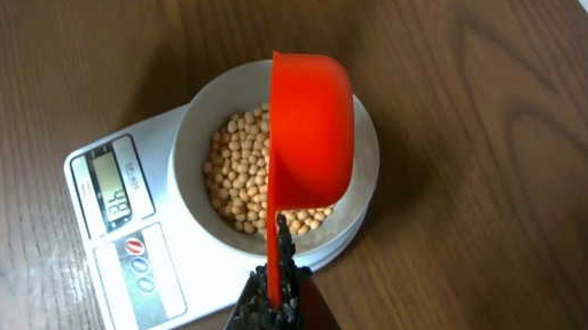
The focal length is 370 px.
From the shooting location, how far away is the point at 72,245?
0.278 metres

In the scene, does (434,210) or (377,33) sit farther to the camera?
(377,33)

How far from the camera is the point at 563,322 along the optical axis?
0.279 meters

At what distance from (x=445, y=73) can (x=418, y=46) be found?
3.3cm

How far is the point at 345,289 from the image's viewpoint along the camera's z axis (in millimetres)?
278

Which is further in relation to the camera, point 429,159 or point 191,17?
point 191,17

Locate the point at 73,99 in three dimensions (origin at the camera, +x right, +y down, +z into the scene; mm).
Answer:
(-190, -57, 309)

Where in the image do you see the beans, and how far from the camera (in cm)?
[238,172], 24.4 cm

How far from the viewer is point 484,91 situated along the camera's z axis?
1.060ft

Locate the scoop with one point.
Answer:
(310, 138)

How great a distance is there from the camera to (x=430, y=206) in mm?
296

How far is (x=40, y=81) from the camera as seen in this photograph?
31.1 centimetres

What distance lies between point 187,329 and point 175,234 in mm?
72

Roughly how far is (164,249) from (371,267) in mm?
154

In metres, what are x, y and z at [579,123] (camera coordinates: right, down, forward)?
(0.233, -0.034, 0.319)

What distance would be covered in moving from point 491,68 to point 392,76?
0.279 ft

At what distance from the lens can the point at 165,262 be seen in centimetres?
25.7

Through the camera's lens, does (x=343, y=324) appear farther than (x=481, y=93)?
No

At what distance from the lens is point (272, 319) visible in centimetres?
7.1

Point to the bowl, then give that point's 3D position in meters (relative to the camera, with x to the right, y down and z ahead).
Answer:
(188, 149), at (-0.066, -0.010, 0.227)
